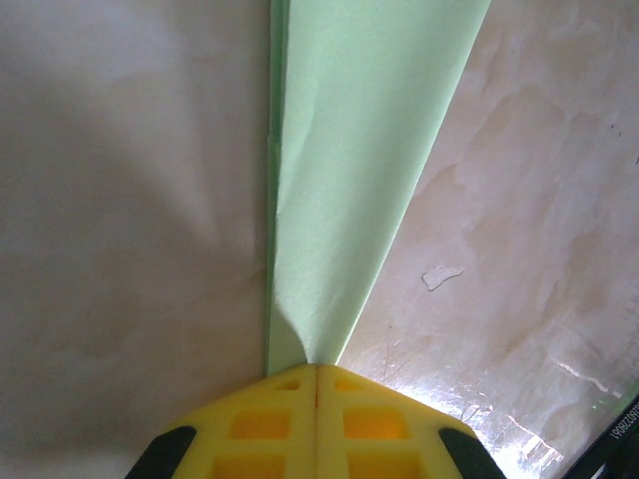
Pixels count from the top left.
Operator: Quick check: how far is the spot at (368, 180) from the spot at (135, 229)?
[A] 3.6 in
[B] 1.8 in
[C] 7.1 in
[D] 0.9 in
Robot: B
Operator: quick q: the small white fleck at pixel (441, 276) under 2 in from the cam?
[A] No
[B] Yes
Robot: A
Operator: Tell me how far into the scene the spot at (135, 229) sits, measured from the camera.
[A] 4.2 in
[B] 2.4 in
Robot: B
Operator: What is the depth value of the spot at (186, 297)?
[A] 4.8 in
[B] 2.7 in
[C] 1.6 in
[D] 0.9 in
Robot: B
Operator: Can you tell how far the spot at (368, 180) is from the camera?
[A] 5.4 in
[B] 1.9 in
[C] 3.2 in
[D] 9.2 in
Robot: C
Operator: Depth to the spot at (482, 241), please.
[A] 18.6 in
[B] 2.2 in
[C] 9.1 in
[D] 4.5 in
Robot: D
